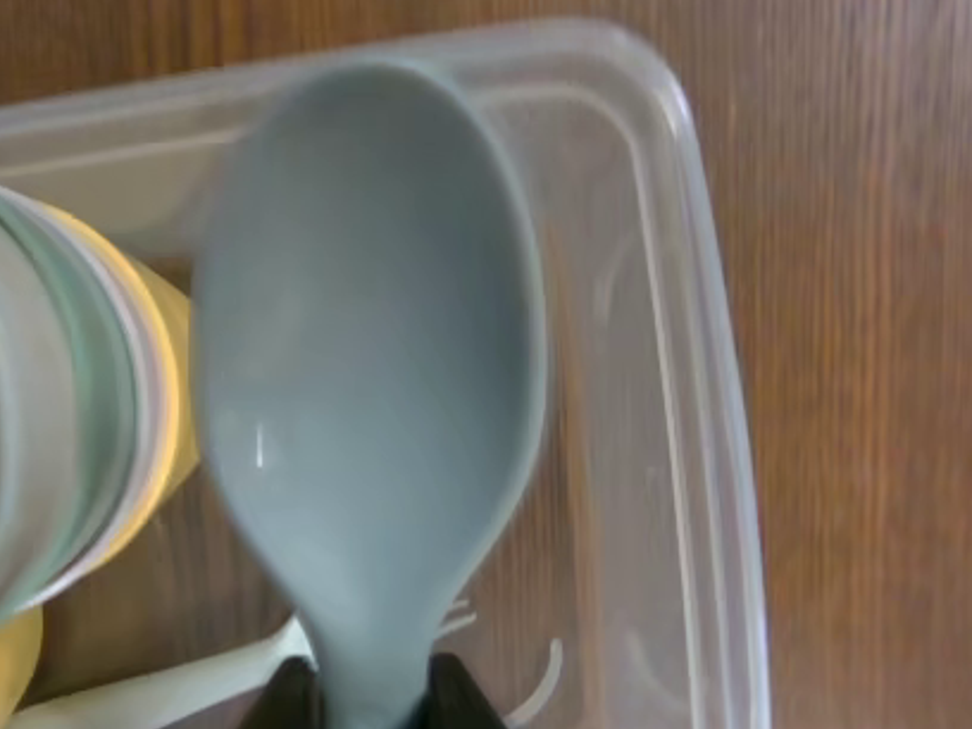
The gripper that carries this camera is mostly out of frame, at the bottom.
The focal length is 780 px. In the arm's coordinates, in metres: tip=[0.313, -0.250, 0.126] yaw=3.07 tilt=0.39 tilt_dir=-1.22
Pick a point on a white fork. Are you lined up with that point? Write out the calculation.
White fork: at (82, 725)
Spot straight below the gripper: (452, 492)
Offset right in the image ≈ -0.119 m
Offset up in the image ≈ -0.082 m
Image right, in the arm's axes = (cos(yaw), sin(yaw)) = (cos(3.07), sin(3.07)) = (-0.997, 0.072)
Image up, in the arm's axes = (-sin(yaw), cos(yaw)) = (-0.072, -0.997)
Move = offset right × image right + offset up × image up = -0.119 × (-0.997, 0.072) + (-0.082) × (-0.072, -0.997) = (0.125, 0.073) m
Goal = tip + move = (0.313, -0.250) + (0.125, 0.073) = (0.438, -0.177) m
Distance to move = √(0.125² + 0.073²) = 0.145 m
Lined up (within 0.02 m)? 0.145 ≥ 0.02, so no
